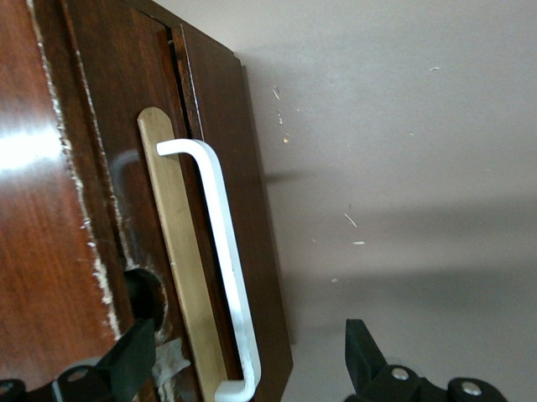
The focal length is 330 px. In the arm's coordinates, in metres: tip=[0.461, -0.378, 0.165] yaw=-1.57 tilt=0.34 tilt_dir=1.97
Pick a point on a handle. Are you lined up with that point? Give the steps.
Handle: at (223, 251)
Going straight down, the gripper lands at: (315, 228)
Error right in the image ≈ -0.023 m
Error up in the image ≈ 0.031 m (as if seen from straight overhead; perspective puts the point's pixel below the landing spot)
Image right, in the arm's axes = (cos(yaw), sin(yaw)) = (cos(-1.57), sin(-1.57)) = (0.001, -1.000)
Image up, in the arm's axes = (-sin(yaw), cos(yaw)) = (1.000, 0.001)
Move = error right * image right + error up * image up = -0.023 * (0.001, -1.000) + 0.031 * (1.000, 0.001) = (0.031, 0.023) m
Goal = tip + move = (0.461, -0.378) + (0.031, 0.023) = (0.492, -0.355) m
Length of the move = sqrt(0.031^2 + 0.023^2) = 0.039 m
Lined up (within 0.02 m)? 0.039 >= 0.02, so no
